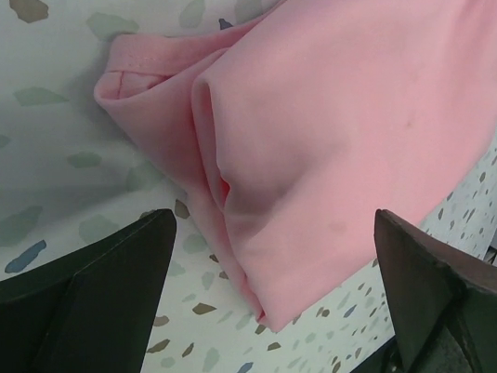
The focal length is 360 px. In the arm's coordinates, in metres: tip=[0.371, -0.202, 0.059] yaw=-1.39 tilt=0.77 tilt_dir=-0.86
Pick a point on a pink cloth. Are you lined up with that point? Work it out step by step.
Pink cloth: at (333, 109)
Where the gripper would land if lowered vertically: (250, 198)
Offset right in the picture ≈ 0.052 m
Offset up in the picture ≈ 0.029 m
Picture right, in the arm's axes = (cos(yaw), sin(yaw)) = (cos(-1.39), sin(-1.39)) = (0.180, -0.984)
Picture up, in the arm's axes = (-sin(yaw), cos(yaw)) = (0.984, 0.180)
Move = offset right × picture right + offset up × picture up = 0.052 × (0.180, -0.984) + 0.029 × (0.984, 0.180) = (0.038, -0.046) m
New position = tip + move = (0.371, -0.202) + (0.038, -0.046) = (0.409, -0.248) m
Distance to move = √(0.038² + (-0.046)²) = 0.060 m
Lined up (within 0.02 m)? 0.060 ≥ 0.02, so no
